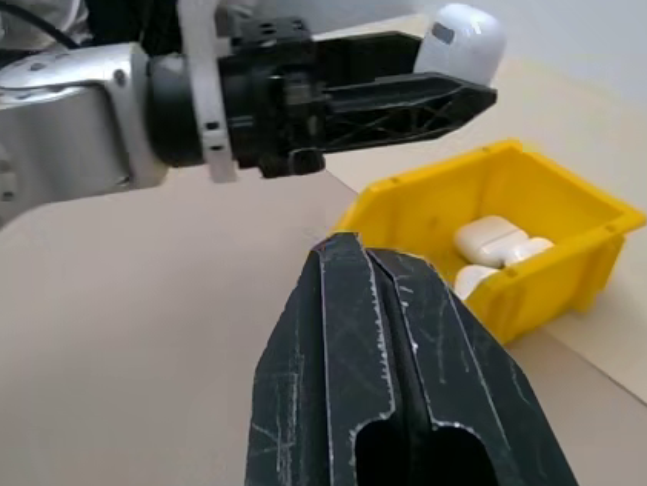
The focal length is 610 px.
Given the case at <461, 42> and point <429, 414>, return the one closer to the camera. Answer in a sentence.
Point <429, 414> is nearer the lens.
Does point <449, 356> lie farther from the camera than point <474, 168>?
No.
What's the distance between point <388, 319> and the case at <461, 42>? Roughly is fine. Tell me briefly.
Roughly 0.20 m in a straight line.
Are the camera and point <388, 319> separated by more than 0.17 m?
No.
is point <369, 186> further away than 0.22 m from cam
Yes.
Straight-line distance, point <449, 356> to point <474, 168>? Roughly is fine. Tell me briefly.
Looks like 0.36 m.
